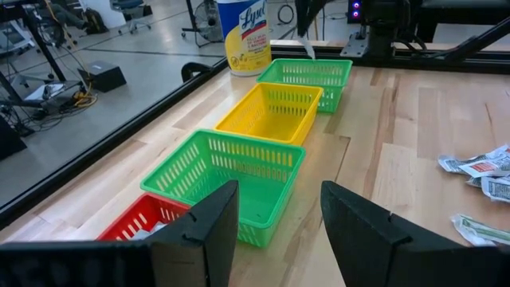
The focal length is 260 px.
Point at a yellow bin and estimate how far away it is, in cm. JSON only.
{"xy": [272, 115], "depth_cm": 45.2}
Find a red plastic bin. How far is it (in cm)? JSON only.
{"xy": [153, 208], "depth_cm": 26.2}
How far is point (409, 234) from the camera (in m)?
0.063
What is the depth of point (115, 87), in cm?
296.5
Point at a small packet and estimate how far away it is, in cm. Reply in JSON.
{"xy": [495, 186], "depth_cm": 26.9}
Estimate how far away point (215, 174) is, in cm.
35.5
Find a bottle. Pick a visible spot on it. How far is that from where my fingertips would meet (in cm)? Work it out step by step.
Where the fingertips would meet: at (281, 191), depth: about 11.0 cm
Bottle: at (243, 13), depth: about 52.9 cm
Forward = object depth - fingertip depth = 52.9 - 11.0 = 41.9 cm
Right of the fingertips: about -3.9 cm
Down from the fingertips: about -29.2 cm
Straight-line distance = sqrt(forward^2 + right^2 + down^2) = sqrt(41.9^2 + (-3.9)^2 + (-29.2)^2) = 51.2 cm
